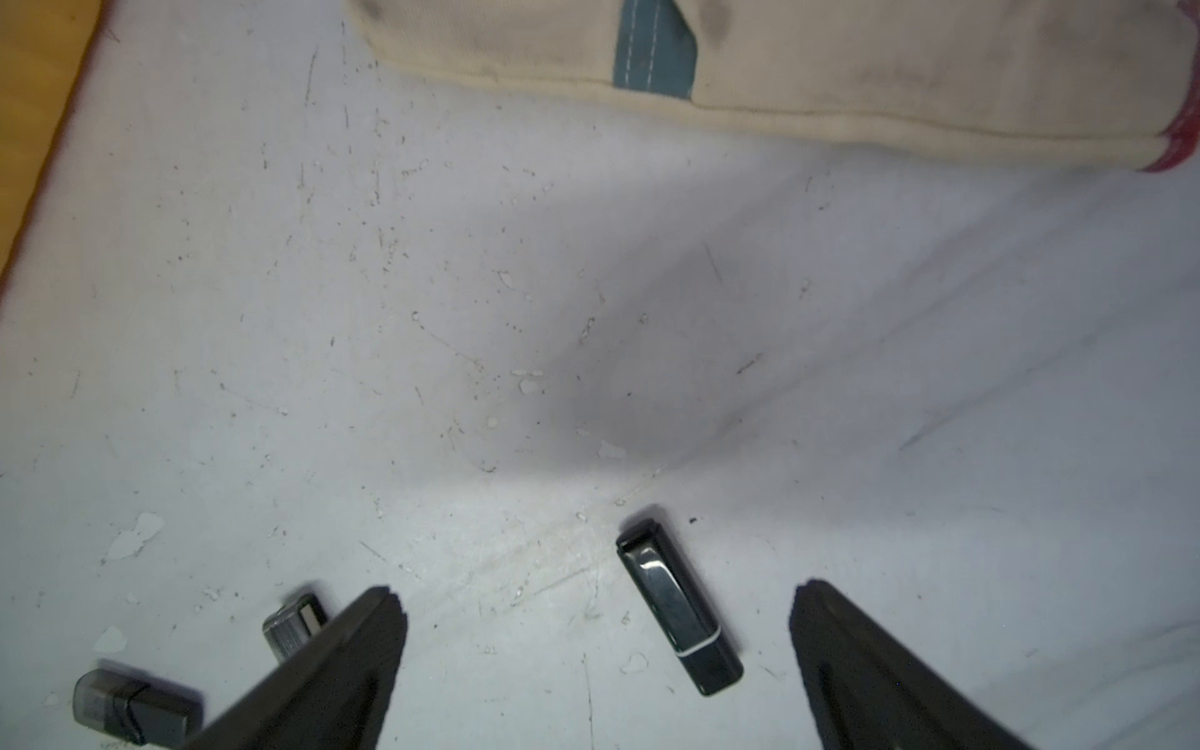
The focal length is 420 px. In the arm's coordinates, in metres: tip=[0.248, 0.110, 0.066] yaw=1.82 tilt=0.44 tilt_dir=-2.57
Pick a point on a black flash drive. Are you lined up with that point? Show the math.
Black flash drive: pixel (647, 553)
Spot straight below the gripper: (618, 515)
Gap right in the picture ≈ 0.010 m
Gap up in the picture ≈ -0.008 m
Picture right, in the arm's axes = (cos(yaw), sin(yaw)) = (cos(1.82), sin(1.82)) = (-0.247, 0.969)
Picture up, in the arm's axes = (-sin(yaw), cos(yaw)) = (-0.969, -0.247)
Move = gap right · picture right + gap up · picture up = 0.010 · (-0.247, 0.969) + (-0.008) · (-0.969, -0.247) = (0.005, 0.012) m
New position = tip + move = (0.248, 0.110) + (0.005, 0.012) = (0.253, 0.122) m
Length of the move = √(0.005² + 0.012²) = 0.013 m
Lined up (within 0.02 m)? 0.013 < 0.02, so yes
